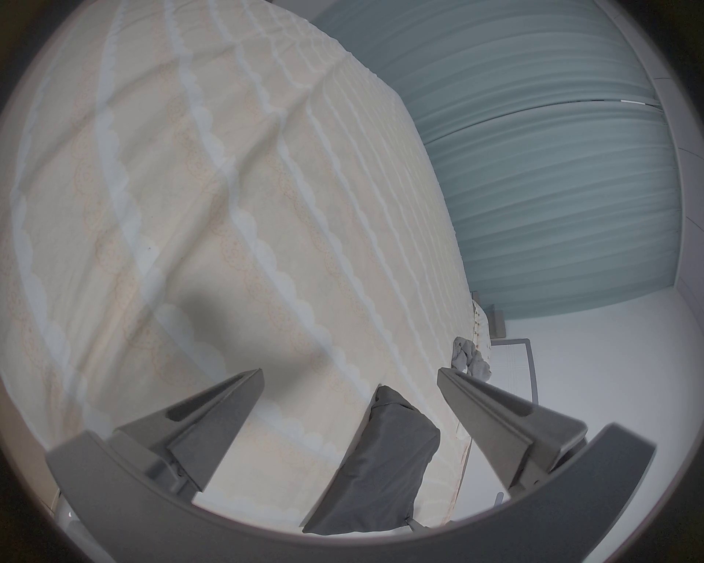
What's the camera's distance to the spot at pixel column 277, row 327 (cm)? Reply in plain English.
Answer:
Approximately 13.6 cm.
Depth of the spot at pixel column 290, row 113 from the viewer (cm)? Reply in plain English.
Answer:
16.2 cm, roughly.
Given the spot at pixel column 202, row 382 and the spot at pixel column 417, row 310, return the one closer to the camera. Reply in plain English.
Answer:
The closer one is the spot at pixel column 202, row 382.
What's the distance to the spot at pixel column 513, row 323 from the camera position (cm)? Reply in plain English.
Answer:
142.3 cm, roughly.
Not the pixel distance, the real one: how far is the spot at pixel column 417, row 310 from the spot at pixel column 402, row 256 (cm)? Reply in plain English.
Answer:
About 11.0 cm, straight-line.
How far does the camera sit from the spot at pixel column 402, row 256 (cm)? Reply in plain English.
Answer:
Around 33.0 cm.
